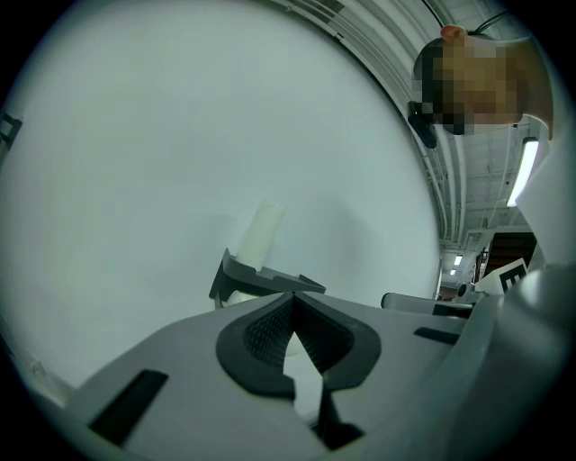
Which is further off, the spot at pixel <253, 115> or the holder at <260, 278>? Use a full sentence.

Between the spot at pixel <253, 115> and the holder at <260, 278>, the more distant from the lens is the spot at pixel <253, 115>.

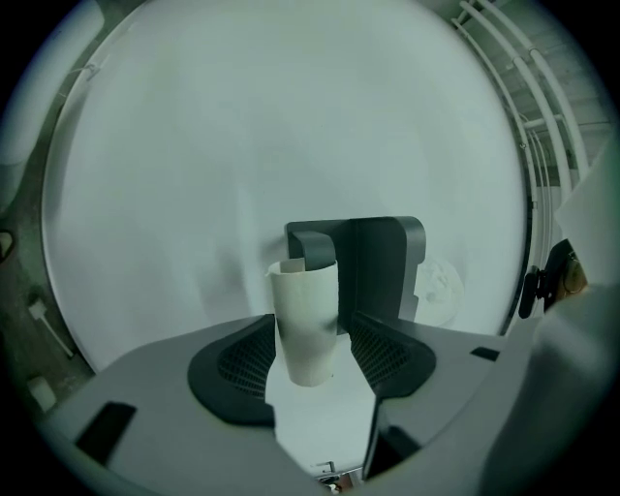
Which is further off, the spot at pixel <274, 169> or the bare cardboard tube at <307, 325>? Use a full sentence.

Between the spot at pixel <274, 169> and the bare cardboard tube at <307, 325>, the more distant from the lens is the spot at pixel <274, 169>.

